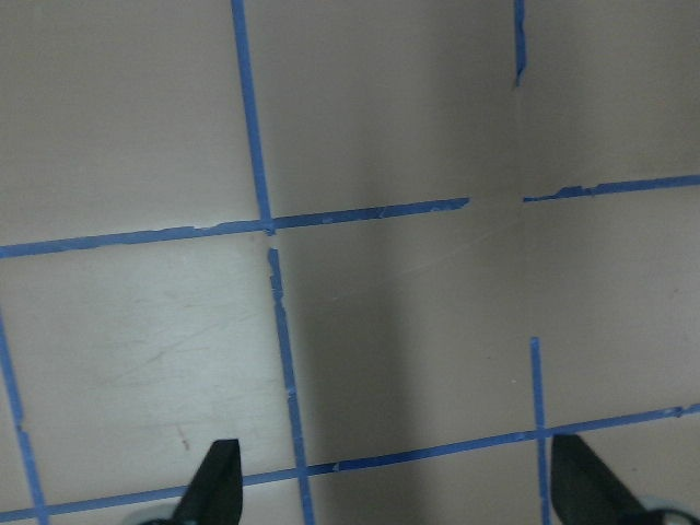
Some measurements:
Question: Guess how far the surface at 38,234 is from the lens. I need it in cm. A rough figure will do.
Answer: 43 centimeters.

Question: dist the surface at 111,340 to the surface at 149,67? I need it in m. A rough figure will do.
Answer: 0.24 meters.

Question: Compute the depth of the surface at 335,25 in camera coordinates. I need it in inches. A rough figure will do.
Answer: 17 inches.

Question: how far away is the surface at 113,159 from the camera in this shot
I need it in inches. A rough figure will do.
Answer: 17 inches.

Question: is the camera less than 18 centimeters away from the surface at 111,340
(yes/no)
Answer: No.

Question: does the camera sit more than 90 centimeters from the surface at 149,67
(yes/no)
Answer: No.

